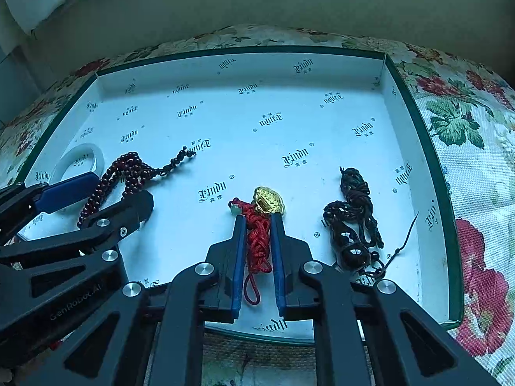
Question: Which direction of camera yaw, left or right, would bring the dark bead seen at (353, 218) closer to the middle of the image?
Answer: right

Question: Drawing a vertical line through the dark bead seen at (353, 218), how many of the gold pendant and the dark bead seen at (353, 218) lie strictly to its left in the picture: none or one?
Answer: one

